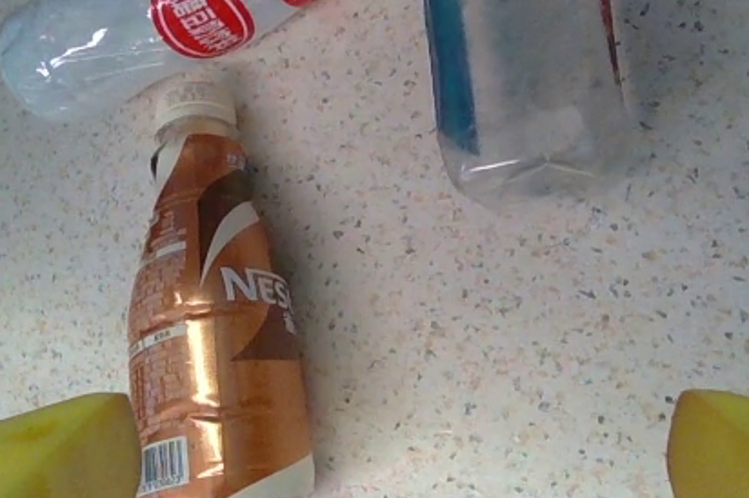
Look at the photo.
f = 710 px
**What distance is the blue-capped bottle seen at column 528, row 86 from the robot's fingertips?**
11.6 centimetres

